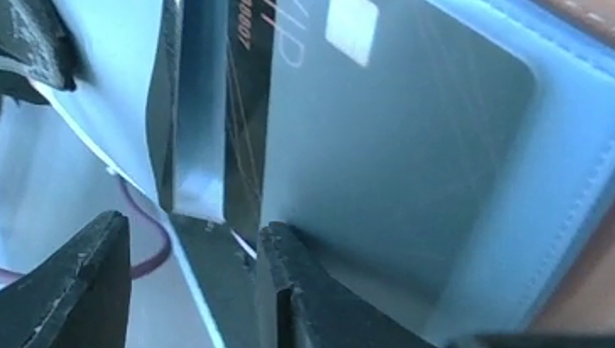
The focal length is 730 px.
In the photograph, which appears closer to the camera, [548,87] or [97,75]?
[548,87]

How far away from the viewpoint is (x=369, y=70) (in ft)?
0.351

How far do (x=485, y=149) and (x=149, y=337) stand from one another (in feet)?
1.416

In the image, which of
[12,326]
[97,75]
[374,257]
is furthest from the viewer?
[97,75]

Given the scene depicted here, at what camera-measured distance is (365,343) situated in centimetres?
8.4

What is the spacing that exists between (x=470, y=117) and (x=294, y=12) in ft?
0.110

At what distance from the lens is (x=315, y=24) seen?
0.111 metres

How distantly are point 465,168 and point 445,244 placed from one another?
14 mm

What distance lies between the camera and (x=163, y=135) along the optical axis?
0.150m

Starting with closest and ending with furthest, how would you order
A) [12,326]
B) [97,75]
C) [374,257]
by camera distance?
[12,326]
[374,257]
[97,75]

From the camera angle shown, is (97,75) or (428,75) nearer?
(428,75)

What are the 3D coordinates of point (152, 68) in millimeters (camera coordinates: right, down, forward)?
(-31, -21, 142)

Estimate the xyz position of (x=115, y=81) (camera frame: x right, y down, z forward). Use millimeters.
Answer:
(-42, -20, 155)

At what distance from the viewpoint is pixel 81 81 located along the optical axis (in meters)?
0.166

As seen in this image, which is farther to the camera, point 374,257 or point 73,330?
point 374,257

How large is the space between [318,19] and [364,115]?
1.6 cm

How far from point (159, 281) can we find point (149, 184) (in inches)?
13.06

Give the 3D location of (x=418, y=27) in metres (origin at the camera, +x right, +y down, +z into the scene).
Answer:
(0.014, -0.019, 0.097)

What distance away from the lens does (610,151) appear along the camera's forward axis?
8.5 cm

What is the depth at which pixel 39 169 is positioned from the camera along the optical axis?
70.7 centimetres

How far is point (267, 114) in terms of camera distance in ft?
0.428

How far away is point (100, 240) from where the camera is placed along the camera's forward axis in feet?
0.414
